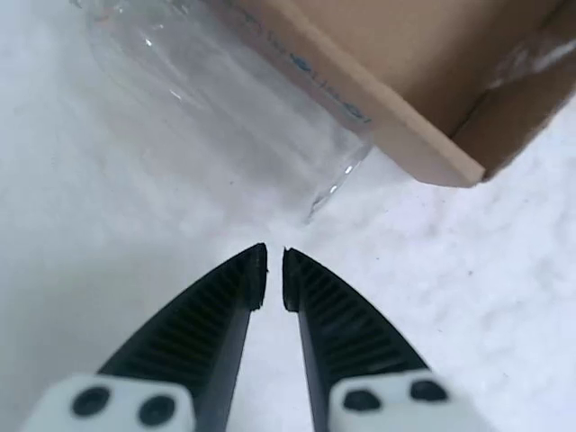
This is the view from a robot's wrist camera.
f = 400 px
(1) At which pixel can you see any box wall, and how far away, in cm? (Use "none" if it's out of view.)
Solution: <361, 109>, 13.3cm
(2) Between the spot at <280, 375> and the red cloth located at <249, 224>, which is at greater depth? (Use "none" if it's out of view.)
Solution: none
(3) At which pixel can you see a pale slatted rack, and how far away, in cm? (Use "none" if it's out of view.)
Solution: none
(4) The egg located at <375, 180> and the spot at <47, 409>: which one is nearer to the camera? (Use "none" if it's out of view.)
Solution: none
